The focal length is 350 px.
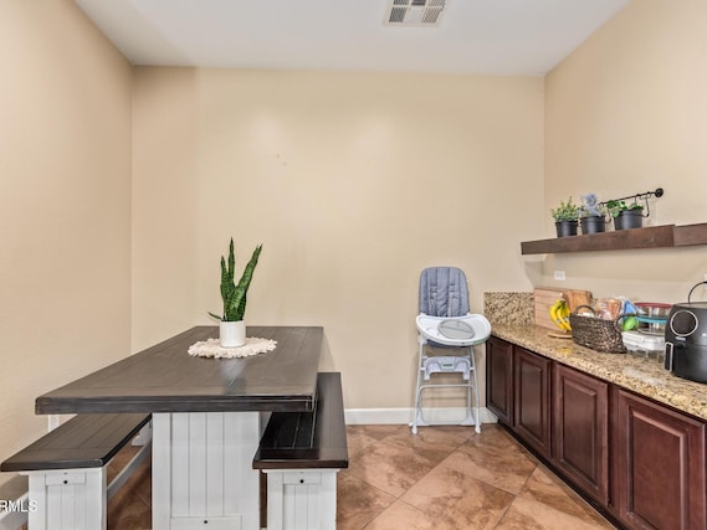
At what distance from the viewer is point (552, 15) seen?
2.41 m

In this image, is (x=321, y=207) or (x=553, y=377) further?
(x=321, y=207)

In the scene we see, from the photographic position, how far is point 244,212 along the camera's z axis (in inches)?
118

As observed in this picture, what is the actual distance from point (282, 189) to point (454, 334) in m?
1.85

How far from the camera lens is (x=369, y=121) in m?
3.08

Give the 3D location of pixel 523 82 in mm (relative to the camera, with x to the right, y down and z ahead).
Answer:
(1525, -1642, 3190)

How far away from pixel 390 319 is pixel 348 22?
90.1 inches

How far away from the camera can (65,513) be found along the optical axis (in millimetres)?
1554

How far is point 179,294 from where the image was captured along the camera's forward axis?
2.94m

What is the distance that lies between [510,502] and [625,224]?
178 centimetres

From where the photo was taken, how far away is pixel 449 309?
2.98m

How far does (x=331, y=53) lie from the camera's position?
2.81 metres

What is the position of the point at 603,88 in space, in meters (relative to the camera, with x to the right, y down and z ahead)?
(1.76, -1.25, 2.53)

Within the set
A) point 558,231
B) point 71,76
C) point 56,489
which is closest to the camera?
point 56,489

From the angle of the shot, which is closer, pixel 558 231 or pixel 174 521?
pixel 174 521

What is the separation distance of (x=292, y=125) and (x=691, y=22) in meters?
2.59

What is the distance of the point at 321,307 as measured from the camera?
3.04 meters

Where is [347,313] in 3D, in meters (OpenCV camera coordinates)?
(-0.06, 0.42, 3.06)

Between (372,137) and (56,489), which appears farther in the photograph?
(372,137)

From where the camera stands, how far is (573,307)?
2630 millimetres

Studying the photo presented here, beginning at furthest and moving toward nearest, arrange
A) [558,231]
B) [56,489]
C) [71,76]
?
[558,231] > [71,76] > [56,489]

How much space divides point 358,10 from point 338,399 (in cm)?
253

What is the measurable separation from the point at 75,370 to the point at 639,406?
3.14m
